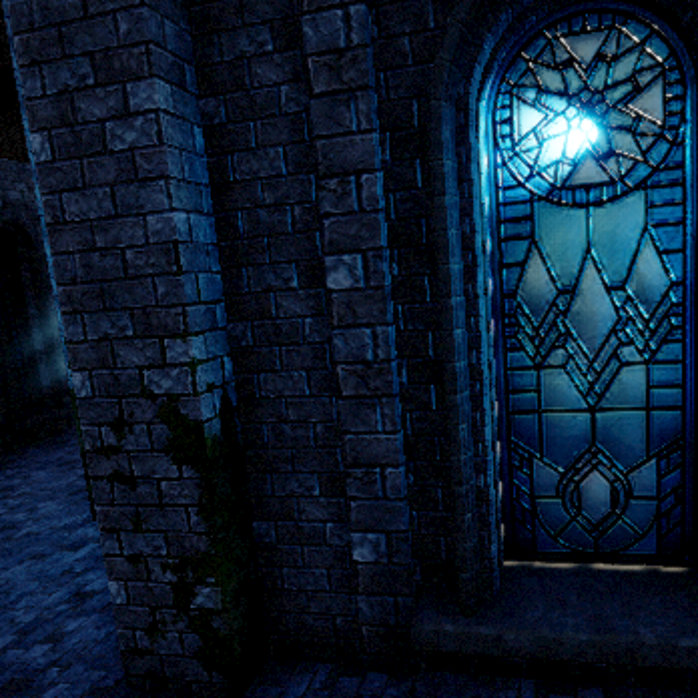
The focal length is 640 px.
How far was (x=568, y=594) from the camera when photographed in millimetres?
4194

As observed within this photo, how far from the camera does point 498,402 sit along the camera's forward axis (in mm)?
4551

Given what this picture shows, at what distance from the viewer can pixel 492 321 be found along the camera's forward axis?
4.49 meters

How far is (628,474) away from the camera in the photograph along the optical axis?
171 inches

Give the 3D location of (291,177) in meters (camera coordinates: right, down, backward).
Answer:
(-0.37, -1.12, -4.39)

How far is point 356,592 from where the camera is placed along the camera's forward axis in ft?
15.1

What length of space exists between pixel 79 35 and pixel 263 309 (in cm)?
198

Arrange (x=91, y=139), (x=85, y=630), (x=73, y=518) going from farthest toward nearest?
(x=73, y=518) → (x=85, y=630) → (x=91, y=139)

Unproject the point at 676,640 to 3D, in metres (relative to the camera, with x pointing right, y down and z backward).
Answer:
(1.98, 1.77, -3.65)

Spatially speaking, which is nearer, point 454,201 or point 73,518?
point 454,201

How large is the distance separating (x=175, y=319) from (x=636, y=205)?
3060 millimetres

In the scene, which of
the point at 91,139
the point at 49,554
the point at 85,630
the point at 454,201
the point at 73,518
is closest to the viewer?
the point at 454,201

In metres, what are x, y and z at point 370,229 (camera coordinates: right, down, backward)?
(0.15, -0.75, -4.21)

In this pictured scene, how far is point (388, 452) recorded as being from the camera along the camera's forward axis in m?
4.36

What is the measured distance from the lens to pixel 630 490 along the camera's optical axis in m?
4.35

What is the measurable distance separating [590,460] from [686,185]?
6.22 ft

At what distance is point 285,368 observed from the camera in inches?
180

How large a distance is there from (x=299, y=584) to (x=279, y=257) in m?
2.43

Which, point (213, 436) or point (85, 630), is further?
point (85, 630)

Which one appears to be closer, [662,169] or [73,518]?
[662,169]

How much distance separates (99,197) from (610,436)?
3749 mm

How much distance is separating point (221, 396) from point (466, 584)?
6.89 feet

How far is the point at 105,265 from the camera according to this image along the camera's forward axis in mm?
4306
